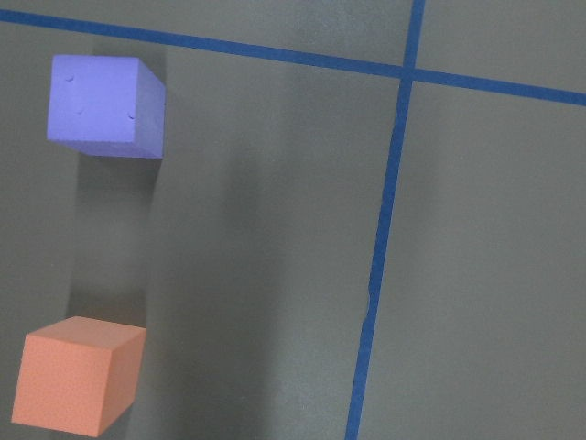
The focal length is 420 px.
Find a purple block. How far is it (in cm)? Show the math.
Pixel: (106, 103)
Opposite edges: (49, 103), (163, 109)
Size in pixels = sqrt((163 - 49)**2 + (109 - 103)**2) = 114 px
Actual size ~ 8.2 cm
Distance = focal length * actual size / size in pixels = 420 * 8.2 / 114 = 30.2 cm
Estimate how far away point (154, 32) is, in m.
0.355
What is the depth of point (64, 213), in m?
0.352
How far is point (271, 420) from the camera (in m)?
0.344
